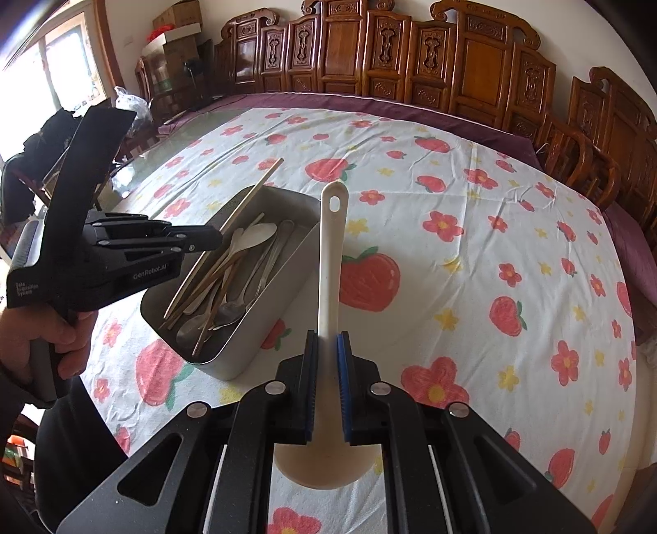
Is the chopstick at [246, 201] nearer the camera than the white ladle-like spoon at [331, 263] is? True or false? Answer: false
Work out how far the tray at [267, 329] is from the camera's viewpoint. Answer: Roughly 0.231 meters from the viewpoint.
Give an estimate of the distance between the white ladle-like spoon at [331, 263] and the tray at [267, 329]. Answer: Approximately 0.127 meters.
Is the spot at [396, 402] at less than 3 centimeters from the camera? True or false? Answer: false
